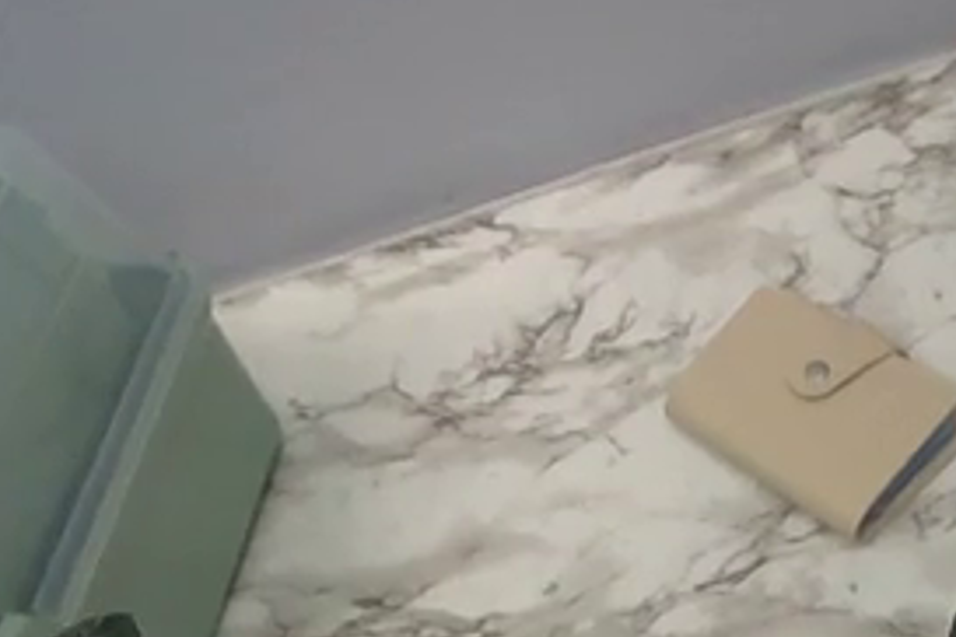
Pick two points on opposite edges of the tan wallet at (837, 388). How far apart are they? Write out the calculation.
True size: about 8.0 cm
Edges: (772, 489), (874, 334)
Size in the image = sqrt((874 - 772)^2 + (489 - 334)^2) = 186 px
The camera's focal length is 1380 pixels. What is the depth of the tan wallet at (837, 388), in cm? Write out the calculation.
Distance from the camera = focal length * true size / size in the image = 1380 * 8.0 / 186 = 59.4 cm
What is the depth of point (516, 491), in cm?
60.0
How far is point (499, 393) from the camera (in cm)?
63.0
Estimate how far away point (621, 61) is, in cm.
63.4
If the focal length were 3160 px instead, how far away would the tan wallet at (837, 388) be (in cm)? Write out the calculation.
Distance from the camera = focal length * true size / size in the image = 3160 * 8.0 / 186 = 135.9 cm
